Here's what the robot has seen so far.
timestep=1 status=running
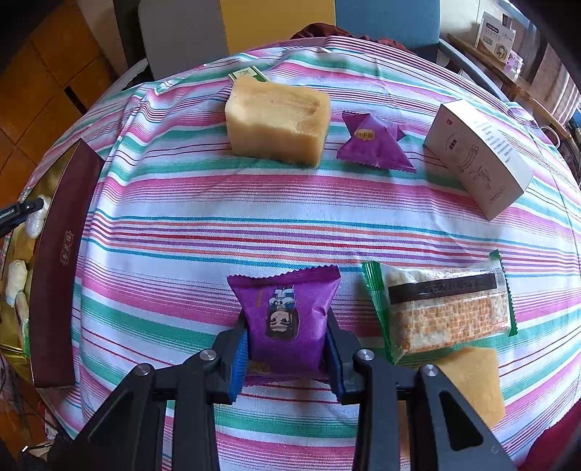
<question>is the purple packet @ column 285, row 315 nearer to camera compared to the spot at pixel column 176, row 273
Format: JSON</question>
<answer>{"estimate": true}</answer>
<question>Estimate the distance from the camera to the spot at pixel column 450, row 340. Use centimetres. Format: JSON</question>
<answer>{"estimate_cm": 8.7}</answer>
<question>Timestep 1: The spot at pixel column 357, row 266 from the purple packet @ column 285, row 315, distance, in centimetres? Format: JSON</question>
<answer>{"estimate_cm": 5.8}</answer>
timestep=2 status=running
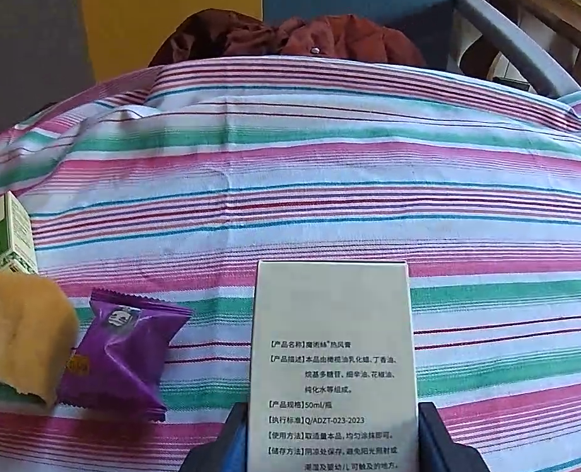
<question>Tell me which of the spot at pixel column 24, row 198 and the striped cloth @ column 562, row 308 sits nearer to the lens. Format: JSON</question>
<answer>{"estimate": "striped cloth @ column 562, row 308"}</answer>
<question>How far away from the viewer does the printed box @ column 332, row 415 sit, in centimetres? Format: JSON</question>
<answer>{"estimate_cm": 10.0}</answer>
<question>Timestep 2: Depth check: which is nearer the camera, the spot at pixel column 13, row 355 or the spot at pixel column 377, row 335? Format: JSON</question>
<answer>{"estimate": "spot at pixel column 377, row 335"}</answer>
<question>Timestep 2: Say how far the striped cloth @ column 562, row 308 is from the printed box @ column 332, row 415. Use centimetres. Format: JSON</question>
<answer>{"estimate_cm": 15.9}</answer>
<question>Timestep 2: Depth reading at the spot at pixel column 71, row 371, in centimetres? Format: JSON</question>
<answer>{"estimate_cm": 14.1}</answer>
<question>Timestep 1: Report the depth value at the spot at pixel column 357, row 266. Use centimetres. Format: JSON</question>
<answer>{"estimate_cm": 12.9}</answer>
